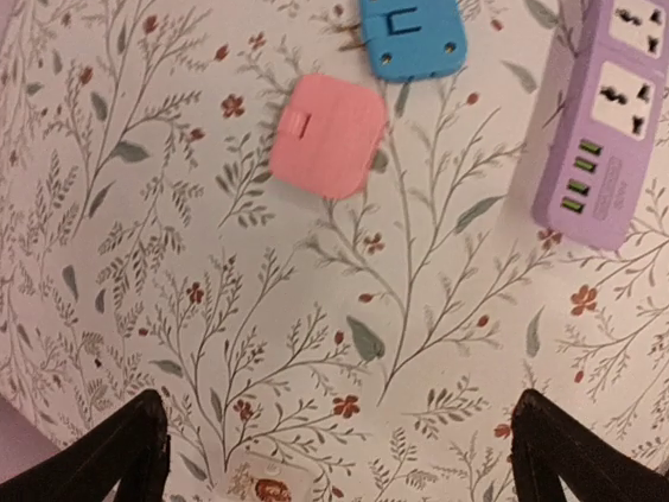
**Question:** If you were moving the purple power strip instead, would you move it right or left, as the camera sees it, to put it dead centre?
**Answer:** left

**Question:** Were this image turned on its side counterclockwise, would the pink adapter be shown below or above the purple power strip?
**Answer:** below

